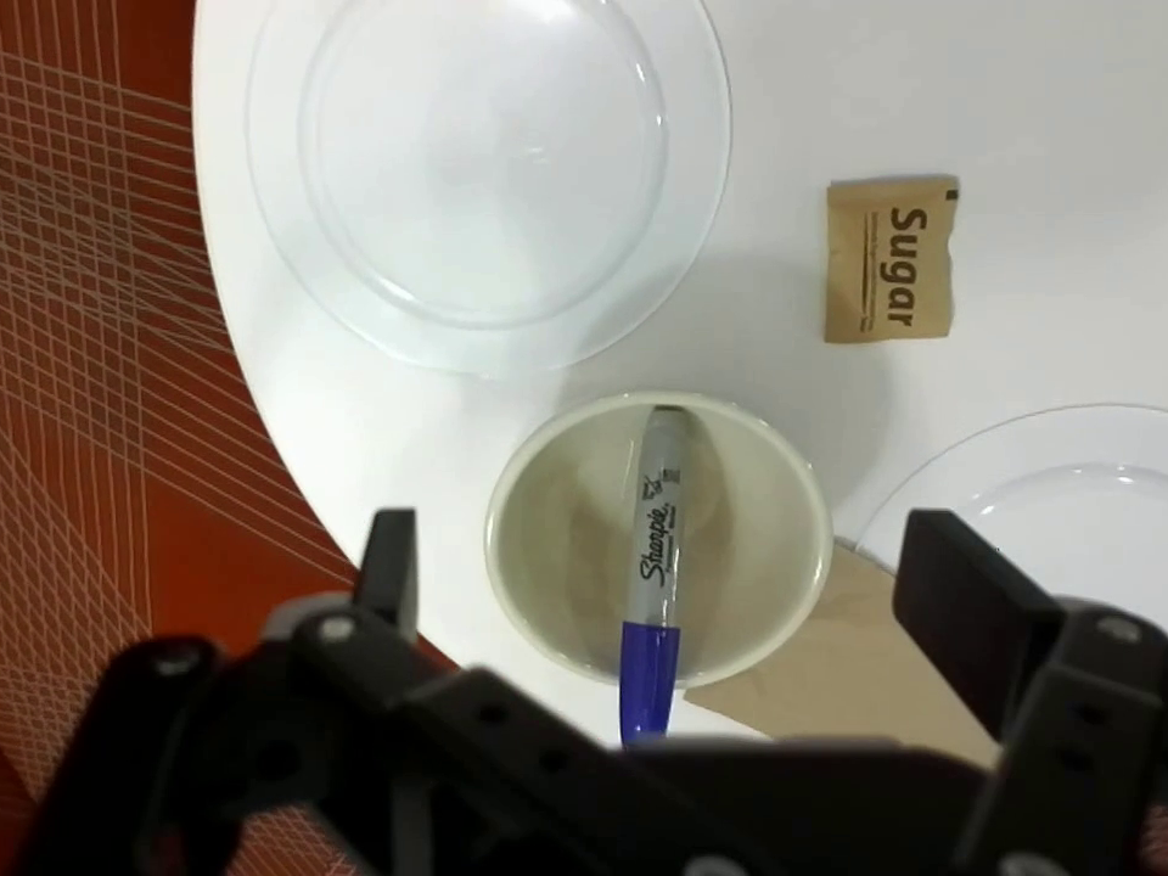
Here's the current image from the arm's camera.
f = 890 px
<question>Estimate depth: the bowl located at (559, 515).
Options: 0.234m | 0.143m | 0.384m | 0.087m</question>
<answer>0.384m</answer>
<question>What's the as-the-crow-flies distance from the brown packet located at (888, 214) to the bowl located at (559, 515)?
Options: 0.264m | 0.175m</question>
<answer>0.175m</answer>
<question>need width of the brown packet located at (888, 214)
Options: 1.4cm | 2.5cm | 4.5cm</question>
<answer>4.5cm</answer>
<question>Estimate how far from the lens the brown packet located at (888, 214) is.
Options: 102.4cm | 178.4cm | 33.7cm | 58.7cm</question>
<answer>33.7cm</answer>
